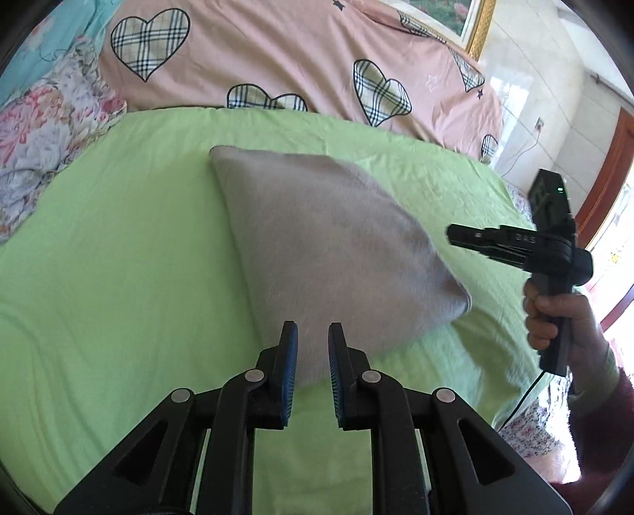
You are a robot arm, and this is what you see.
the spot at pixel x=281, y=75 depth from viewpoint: 0.427 m.
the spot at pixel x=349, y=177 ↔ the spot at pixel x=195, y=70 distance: 0.438 m.
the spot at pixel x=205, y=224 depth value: 0.249 m.
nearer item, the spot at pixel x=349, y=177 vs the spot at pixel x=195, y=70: The spot at pixel x=349, y=177.
